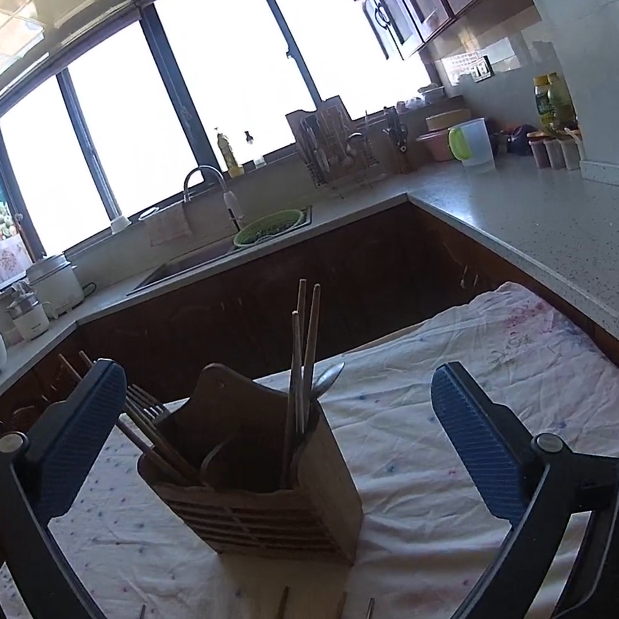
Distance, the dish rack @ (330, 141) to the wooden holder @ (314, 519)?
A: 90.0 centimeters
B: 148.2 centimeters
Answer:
B
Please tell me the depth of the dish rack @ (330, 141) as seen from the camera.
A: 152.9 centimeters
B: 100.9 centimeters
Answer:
A
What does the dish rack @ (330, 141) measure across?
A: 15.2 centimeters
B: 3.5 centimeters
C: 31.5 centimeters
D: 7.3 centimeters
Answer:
C
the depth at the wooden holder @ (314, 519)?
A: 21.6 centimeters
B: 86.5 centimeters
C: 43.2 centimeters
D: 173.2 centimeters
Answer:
A
